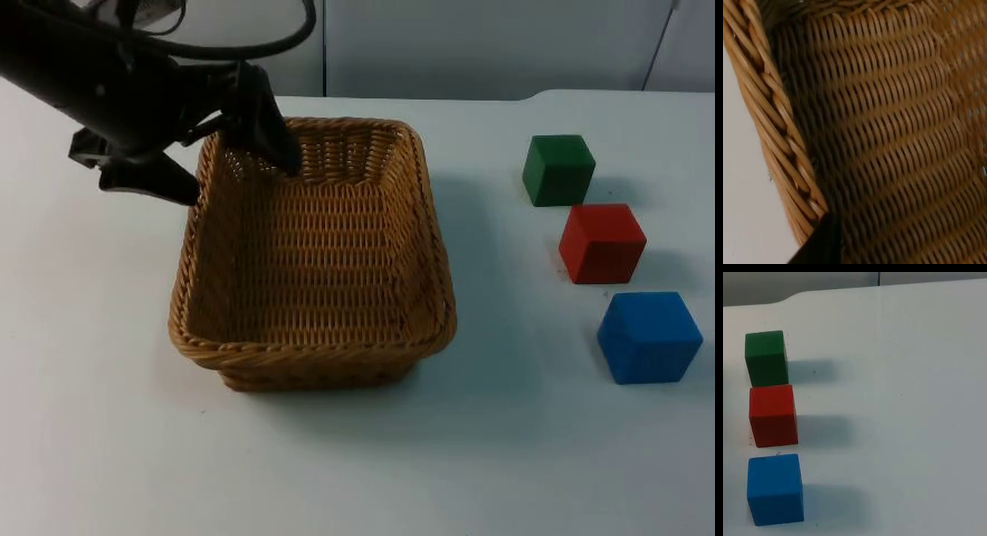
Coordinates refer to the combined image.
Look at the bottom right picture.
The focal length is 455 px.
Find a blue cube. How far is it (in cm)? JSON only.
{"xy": [775, 489], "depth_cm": 41.3}
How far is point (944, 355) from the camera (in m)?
0.595
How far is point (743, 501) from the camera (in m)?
0.472
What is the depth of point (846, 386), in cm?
56.9
